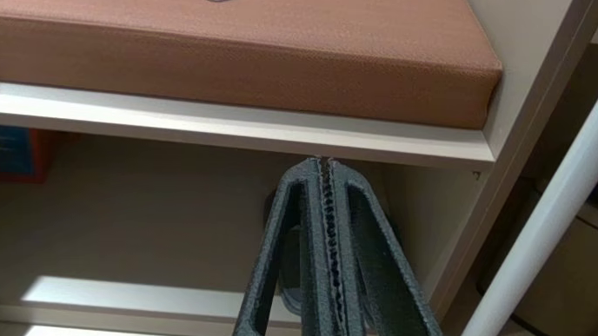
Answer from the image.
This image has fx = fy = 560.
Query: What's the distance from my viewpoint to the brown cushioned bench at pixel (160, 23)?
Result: 61.2 centimeters.
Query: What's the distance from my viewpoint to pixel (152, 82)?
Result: 64.4 centimeters.
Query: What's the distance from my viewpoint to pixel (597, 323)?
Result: 91.3 centimeters.
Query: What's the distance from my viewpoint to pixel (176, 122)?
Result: 62.9 centimeters.
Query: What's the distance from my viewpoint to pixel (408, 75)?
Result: 64.9 centimeters.
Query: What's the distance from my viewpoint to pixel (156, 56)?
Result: 62.4 centimeters.
